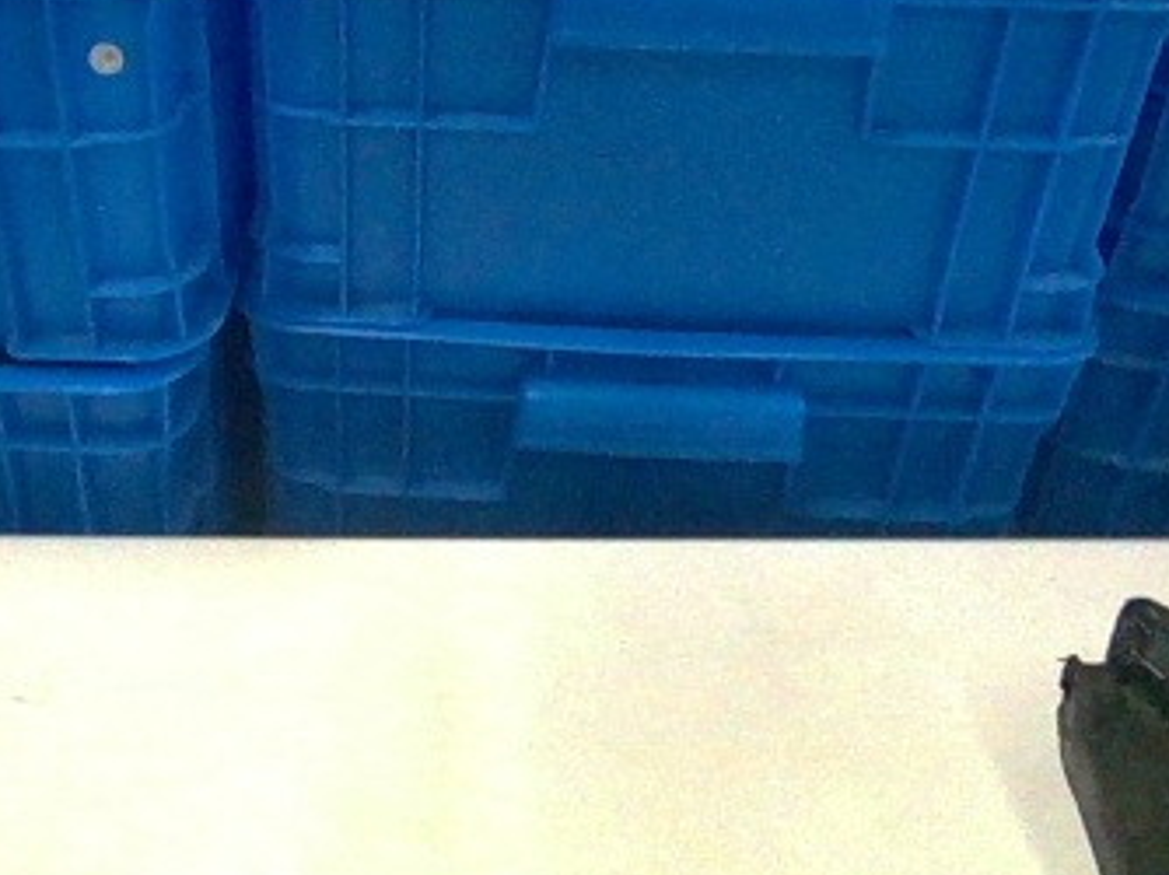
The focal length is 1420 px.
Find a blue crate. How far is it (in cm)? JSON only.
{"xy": [687, 99], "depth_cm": 46.5}
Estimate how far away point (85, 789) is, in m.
0.402
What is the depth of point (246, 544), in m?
0.490
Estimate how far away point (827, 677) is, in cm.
43.9
